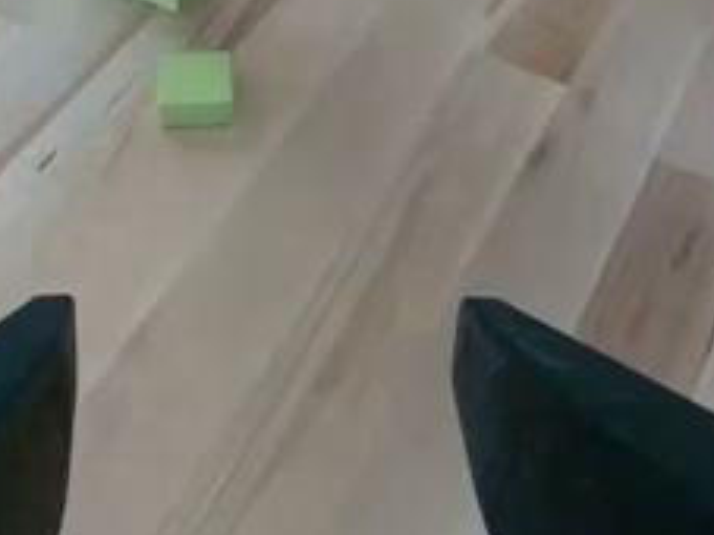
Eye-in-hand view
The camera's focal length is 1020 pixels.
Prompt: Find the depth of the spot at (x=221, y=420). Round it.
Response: 36cm or so.

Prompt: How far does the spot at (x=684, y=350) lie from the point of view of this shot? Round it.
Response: It's 40cm away.

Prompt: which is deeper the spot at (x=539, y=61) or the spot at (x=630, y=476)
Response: The farther one is the spot at (x=539, y=61).

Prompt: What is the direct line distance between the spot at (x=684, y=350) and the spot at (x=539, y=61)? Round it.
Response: It comes to 15cm.

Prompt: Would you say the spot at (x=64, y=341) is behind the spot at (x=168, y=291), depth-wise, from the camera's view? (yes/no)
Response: No.

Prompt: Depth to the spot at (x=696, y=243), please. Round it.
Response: That's 42cm.

